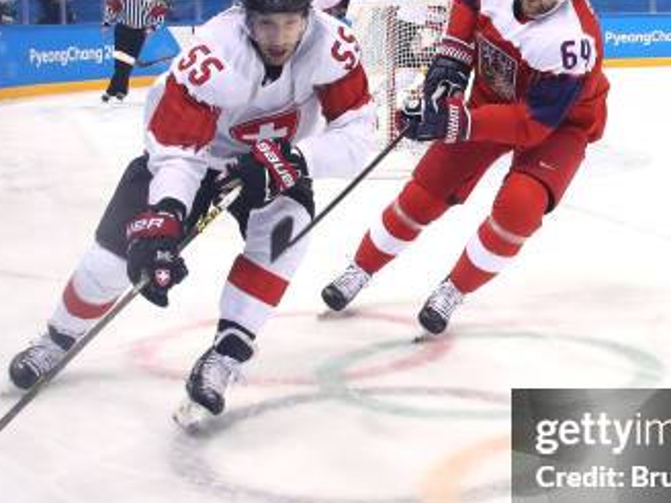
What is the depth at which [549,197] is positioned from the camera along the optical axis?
3.46 meters

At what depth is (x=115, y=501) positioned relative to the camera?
7.50ft

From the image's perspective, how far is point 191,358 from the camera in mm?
3252

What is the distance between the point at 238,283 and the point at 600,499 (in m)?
0.90

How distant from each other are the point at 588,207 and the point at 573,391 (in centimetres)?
268

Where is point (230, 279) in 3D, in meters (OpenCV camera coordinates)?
(-0.22, 0.06, 2.77)

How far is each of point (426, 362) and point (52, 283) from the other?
1503 millimetres

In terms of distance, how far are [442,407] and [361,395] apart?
20 cm

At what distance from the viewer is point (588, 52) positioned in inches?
130

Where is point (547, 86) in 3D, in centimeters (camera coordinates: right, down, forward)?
(53, -41, 332)

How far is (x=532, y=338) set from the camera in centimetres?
338

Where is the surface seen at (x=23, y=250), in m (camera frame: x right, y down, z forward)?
(-1.09, 0.00, 4.70)

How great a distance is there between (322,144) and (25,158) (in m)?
5.10

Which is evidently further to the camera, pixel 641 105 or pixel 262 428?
pixel 641 105

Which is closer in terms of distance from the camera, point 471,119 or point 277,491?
point 277,491

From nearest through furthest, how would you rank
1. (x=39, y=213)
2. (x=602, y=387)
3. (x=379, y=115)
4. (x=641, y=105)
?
(x=602, y=387) < (x=39, y=213) < (x=379, y=115) < (x=641, y=105)

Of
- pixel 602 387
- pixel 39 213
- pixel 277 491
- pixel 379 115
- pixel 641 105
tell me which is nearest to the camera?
pixel 277 491

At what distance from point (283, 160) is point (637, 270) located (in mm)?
2053

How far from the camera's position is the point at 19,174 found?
6729mm

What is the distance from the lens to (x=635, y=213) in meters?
5.34

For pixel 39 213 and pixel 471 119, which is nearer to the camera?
pixel 471 119

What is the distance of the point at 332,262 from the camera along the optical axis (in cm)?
439

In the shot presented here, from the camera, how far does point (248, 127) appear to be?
2772 mm
